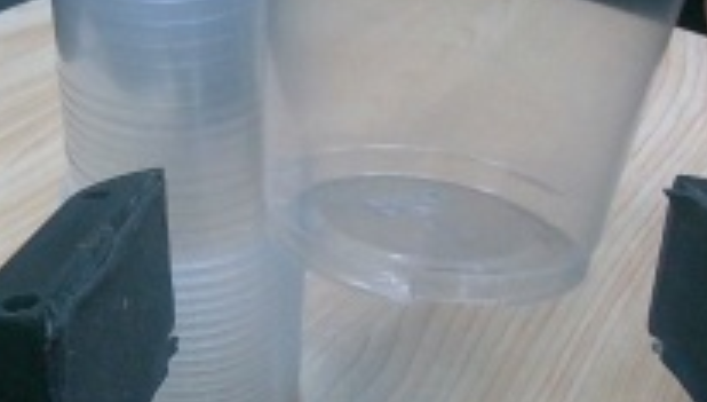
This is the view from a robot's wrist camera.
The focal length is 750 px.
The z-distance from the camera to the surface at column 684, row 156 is 41.2 centimetres.
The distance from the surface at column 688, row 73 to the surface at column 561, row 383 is 29.0 centimetres.
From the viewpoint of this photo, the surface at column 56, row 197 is 34.9 centimetres away.
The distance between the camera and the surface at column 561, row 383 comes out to 28.4 centimetres.
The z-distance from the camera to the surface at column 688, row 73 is 48.8 centimetres.
